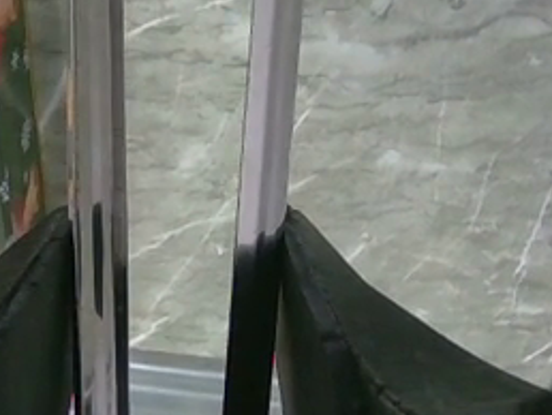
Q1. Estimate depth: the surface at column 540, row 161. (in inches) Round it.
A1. Roughly 11 in.

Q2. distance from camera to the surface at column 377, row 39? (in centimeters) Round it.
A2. Roughly 25 cm.

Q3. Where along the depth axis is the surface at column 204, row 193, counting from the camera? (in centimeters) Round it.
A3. Roughly 30 cm.

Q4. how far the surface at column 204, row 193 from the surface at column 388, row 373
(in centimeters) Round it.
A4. Roughly 23 cm.

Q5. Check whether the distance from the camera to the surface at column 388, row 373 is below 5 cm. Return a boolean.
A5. False

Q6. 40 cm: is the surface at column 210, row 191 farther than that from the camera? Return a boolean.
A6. False

